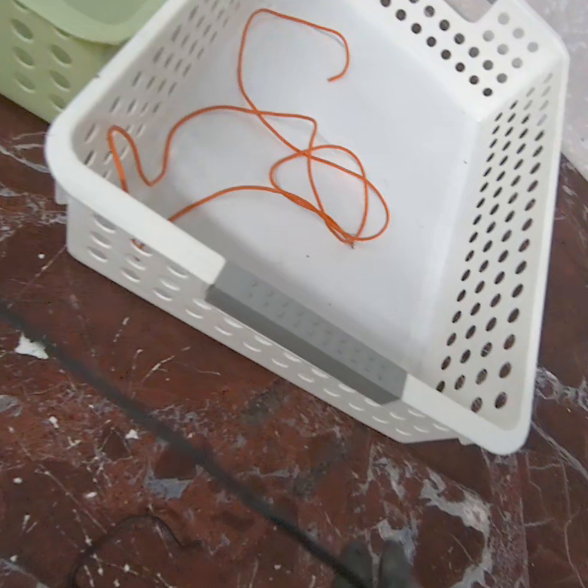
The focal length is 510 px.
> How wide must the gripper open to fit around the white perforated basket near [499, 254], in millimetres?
213 mm.
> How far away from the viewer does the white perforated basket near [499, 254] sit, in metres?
0.304 m.
